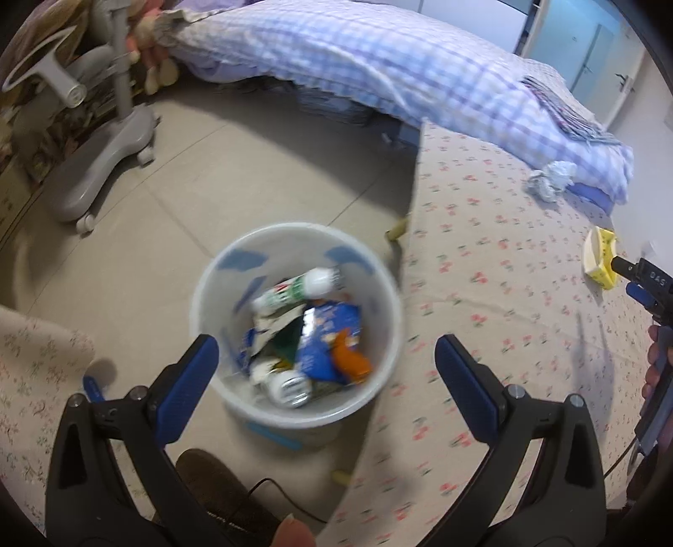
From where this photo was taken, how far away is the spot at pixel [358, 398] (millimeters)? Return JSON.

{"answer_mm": 183}

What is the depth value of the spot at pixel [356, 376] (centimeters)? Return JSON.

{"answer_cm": 20.7}

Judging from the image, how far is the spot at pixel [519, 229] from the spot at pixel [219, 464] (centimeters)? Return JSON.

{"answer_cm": 61.2}

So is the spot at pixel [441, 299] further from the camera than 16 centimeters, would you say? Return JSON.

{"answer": true}

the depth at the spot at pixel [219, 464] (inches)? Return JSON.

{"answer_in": 13.5}

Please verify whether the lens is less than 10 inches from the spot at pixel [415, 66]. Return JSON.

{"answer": false}

